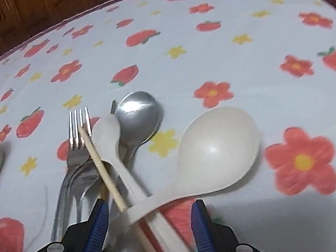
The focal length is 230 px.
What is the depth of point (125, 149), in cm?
18.1
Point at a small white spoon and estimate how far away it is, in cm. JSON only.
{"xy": [110, 137], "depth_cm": 17.9}
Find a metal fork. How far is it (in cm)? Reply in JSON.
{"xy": [77, 137], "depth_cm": 21.2}
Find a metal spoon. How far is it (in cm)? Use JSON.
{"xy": [140, 118], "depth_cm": 18.3}
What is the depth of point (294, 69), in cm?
18.0
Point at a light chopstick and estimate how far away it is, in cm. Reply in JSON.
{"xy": [111, 186], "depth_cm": 15.6}
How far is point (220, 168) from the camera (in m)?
0.137
